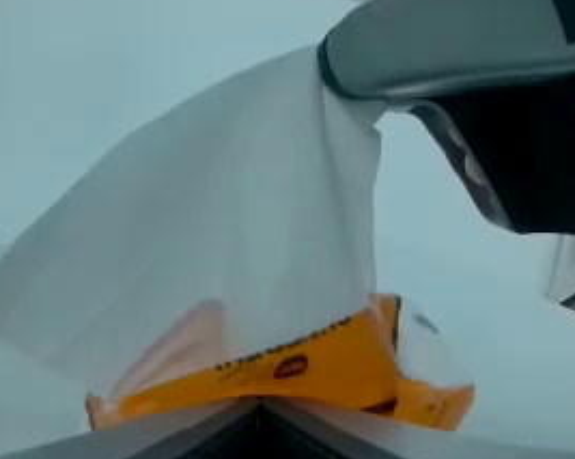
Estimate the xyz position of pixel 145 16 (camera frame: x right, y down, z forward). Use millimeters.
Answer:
(-301, -470, 599)

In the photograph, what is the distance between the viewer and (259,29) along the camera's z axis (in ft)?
2.319

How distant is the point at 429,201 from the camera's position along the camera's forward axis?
3.437ft

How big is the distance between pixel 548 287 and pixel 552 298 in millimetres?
92

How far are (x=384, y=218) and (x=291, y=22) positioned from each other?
1.988 ft

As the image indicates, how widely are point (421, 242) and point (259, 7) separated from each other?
85.7cm

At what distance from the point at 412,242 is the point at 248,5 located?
33.25 inches

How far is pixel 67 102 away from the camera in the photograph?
0.573 meters

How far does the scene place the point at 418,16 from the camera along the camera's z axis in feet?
0.228

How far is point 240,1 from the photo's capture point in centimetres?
67.3

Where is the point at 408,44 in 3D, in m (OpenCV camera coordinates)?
(0.030, -0.045, 0.072)

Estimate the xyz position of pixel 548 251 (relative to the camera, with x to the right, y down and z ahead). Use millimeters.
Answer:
(1418, 107, 1532)

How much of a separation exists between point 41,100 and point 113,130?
0.168 meters

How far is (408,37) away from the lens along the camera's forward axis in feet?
0.235

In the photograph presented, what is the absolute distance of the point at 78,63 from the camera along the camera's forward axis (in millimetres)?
565

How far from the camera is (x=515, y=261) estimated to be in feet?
4.551

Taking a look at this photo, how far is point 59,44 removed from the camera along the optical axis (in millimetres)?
538
